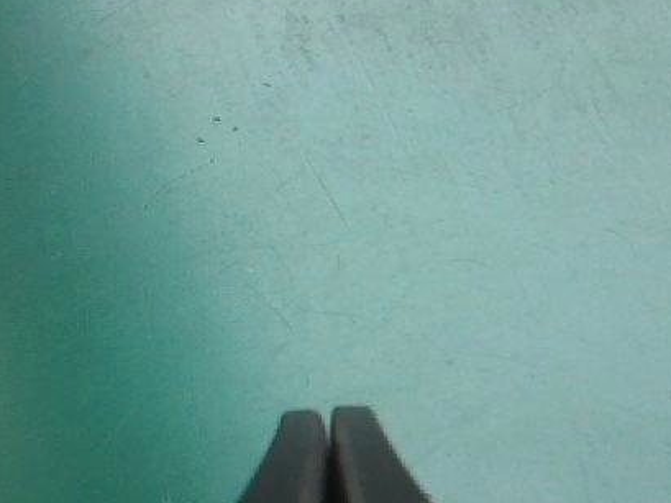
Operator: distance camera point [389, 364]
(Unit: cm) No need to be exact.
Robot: 31 centimeters.
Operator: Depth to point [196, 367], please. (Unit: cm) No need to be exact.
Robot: 31 centimeters.
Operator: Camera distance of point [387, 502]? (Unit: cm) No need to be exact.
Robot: 9 centimeters.
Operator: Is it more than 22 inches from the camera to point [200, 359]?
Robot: No.
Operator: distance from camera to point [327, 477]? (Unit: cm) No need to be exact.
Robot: 10 centimeters.
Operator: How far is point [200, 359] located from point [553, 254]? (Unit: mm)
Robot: 146 millimeters.
